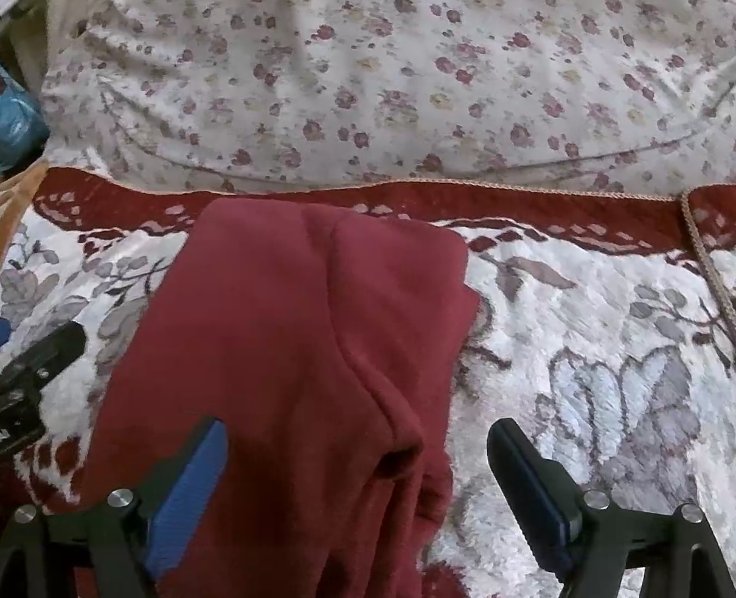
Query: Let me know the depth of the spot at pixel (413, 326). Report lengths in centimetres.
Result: 16.6
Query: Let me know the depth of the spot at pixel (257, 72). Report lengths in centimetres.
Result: 44.9
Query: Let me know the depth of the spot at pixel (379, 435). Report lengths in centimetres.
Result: 12.1
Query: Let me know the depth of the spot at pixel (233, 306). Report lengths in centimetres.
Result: 18.8
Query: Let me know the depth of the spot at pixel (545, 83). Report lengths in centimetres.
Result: 37.2
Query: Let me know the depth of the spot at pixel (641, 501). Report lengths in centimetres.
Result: 13.9
